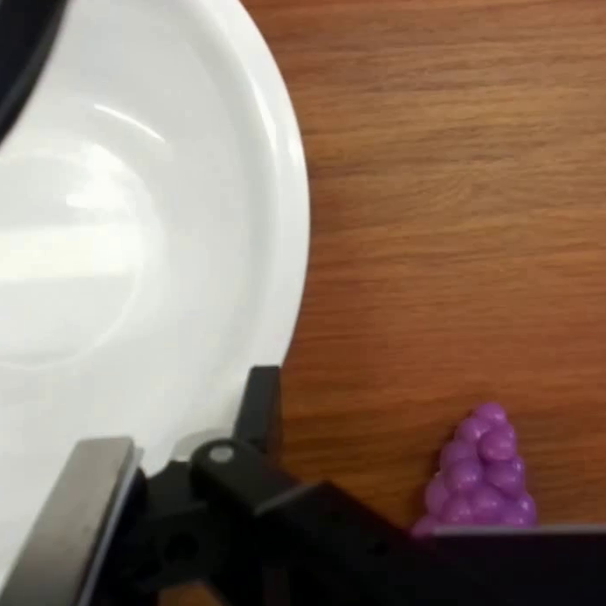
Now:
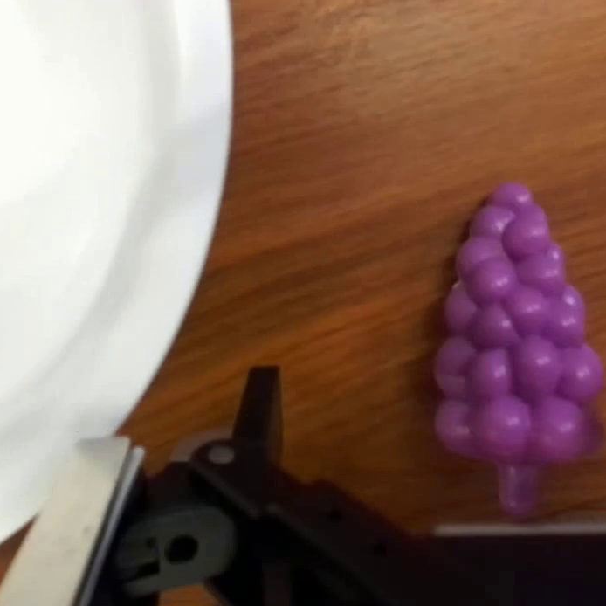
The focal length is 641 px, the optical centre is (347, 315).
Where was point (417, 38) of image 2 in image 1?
[439, 284]
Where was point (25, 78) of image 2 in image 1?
[158, 262]
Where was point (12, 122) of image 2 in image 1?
[140, 290]
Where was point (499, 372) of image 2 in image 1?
hidden
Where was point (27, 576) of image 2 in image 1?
on the gripper
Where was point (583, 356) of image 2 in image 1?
hidden
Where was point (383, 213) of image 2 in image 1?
[393, 404]
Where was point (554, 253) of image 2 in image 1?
[515, 461]
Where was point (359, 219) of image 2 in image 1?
[374, 405]
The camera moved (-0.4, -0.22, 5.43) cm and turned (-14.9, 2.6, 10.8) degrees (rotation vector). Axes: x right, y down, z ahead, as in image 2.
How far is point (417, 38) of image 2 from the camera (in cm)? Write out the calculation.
In image 1: (439, 284)
Lens distortion: small
Corrected for the turn = (439, 284) rotated by (14.9, -2.6, -10.8) degrees = (389, 97)
Disparity in y = 97 - 38 = 59 px
Pixels from centre = 97 - 315 = -218 px
Depth = (focal length * move down - pixels from centre * move ahead) / disparity = (641 * (-0.22) - (-218) * 5.43) / 59 = (-141.02 - (-1183.74)) / 59 = 1042.72 / 59 = 17.7 cm
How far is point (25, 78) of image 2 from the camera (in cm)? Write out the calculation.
In image 1: (158, 262)
Lens distortion: small
Corrected for the turn = (158, 262) rotated by (14.9, -2.6, -10.8) degrees = (92, 128)
Disparity in x = 92 - 25 = 67 px
Pixels from centre = 92 - 347 = -255 px
Depth = (focal length * move right - pixels from centre * move ahead) / disparity = (641 * (-0.4) - (-255) * 5.43) / 67 = (-256.4 - (-1384.65)) / 67 = 1128.25 / 67 = 16.8 cm
